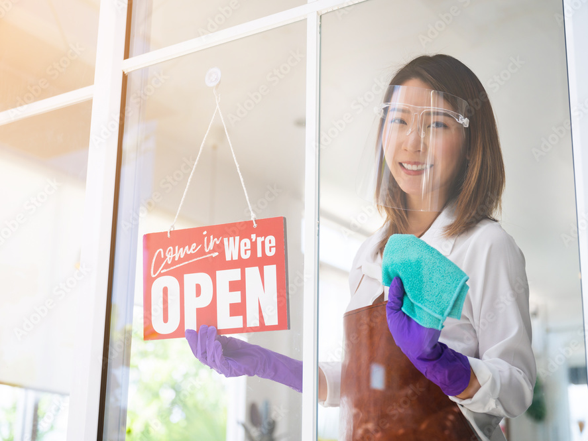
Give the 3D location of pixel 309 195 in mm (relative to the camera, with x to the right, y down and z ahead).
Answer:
(38, -59, 1322)

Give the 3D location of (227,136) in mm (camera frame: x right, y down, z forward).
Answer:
(-184, -231, 1517)

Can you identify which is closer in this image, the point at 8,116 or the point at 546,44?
the point at 546,44

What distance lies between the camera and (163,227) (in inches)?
61.8

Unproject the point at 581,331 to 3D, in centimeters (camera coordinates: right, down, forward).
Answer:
(53, 21, 100)

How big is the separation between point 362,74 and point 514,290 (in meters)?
0.61

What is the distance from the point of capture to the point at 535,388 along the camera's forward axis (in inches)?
39.5

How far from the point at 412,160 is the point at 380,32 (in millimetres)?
371

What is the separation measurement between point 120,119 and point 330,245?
87 cm

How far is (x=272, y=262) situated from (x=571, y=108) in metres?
0.74

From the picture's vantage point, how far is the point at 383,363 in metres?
1.14

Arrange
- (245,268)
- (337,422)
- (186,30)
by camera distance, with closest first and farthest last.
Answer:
(337,422), (245,268), (186,30)

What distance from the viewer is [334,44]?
4.53 feet

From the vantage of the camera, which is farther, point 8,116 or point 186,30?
point 8,116

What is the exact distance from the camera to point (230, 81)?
5.08 feet

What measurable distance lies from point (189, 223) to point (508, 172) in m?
0.84

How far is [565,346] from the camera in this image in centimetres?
100

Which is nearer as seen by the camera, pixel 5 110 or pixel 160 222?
pixel 160 222

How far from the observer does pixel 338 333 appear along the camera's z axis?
123cm

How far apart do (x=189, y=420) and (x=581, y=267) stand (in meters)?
0.99

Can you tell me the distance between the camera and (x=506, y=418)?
1.01 meters

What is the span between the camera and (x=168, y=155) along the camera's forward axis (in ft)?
5.30

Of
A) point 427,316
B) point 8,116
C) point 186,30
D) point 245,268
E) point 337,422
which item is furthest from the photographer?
point 8,116
